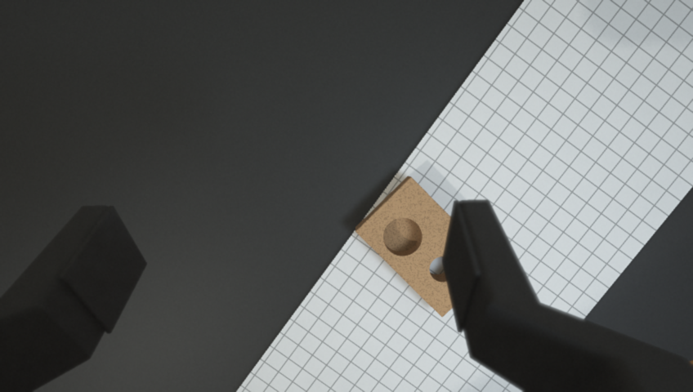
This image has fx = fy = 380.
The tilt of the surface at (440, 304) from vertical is 90 degrees.
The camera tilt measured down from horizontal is 85 degrees.
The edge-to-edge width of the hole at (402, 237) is 0.03 meters.
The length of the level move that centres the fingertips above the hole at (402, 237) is 0.07 meters.
